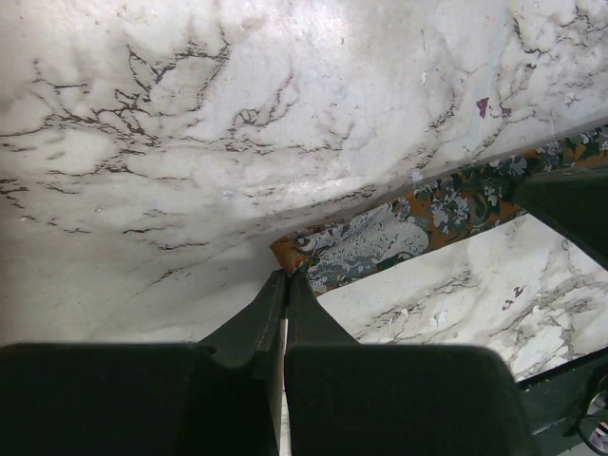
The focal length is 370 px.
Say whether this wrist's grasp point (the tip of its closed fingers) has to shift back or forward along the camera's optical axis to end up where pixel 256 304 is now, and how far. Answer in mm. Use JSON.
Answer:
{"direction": "back", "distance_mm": 43}

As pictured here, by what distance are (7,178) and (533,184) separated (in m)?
0.190

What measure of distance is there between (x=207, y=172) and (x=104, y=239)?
1.65 inches

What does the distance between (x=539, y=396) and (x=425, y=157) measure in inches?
11.07

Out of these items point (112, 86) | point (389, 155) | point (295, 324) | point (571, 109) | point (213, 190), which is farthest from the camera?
point (571, 109)

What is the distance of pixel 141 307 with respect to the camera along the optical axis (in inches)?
5.58

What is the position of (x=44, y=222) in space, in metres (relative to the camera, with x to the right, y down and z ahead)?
(-0.084, -0.003, 0.117)

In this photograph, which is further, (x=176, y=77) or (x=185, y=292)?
(x=185, y=292)

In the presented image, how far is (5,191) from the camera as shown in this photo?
11.0 centimetres

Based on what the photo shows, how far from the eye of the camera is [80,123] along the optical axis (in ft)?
0.365

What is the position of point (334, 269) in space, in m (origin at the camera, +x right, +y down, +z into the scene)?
(0.012, 0.015, 0.155)

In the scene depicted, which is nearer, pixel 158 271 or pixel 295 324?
pixel 295 324

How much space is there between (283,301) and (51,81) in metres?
0.092

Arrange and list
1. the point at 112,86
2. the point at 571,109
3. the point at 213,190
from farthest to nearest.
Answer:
the point at 571,109, the point at 213,190, the point at 112,86

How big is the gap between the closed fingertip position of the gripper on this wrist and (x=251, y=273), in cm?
1.8

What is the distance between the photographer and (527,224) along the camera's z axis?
0.223 m

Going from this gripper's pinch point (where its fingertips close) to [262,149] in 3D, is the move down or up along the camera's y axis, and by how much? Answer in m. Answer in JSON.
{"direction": "up", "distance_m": 0.049}

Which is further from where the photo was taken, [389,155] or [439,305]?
[439,305]

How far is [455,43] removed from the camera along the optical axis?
15.4 centimetres

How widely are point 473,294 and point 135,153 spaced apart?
201mm

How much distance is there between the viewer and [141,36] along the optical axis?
0.358 ft

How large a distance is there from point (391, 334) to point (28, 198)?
178 millimetres

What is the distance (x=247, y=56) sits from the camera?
4.85 inches

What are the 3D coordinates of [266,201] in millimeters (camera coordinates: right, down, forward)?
(-16, -12, 147)

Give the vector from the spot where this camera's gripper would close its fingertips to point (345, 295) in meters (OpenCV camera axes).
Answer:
(0.025, 0.012, 0.034)

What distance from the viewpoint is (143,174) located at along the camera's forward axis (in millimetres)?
124

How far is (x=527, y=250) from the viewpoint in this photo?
23.3 cm
